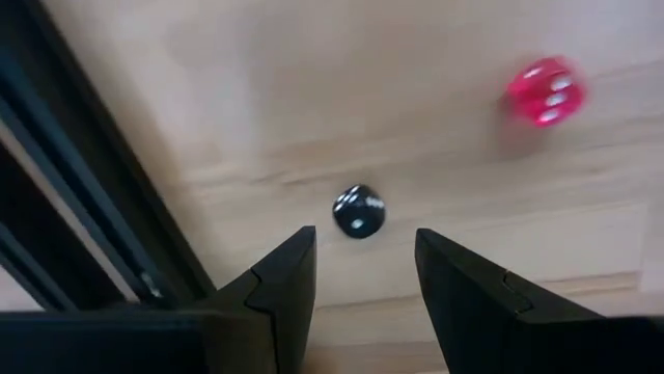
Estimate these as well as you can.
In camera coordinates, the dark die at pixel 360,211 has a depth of 12 centimetres.
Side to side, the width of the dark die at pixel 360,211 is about 2 centimetres.
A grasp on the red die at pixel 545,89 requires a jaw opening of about 2 centimetres.
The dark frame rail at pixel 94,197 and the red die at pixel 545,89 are 15 centimetres apart.
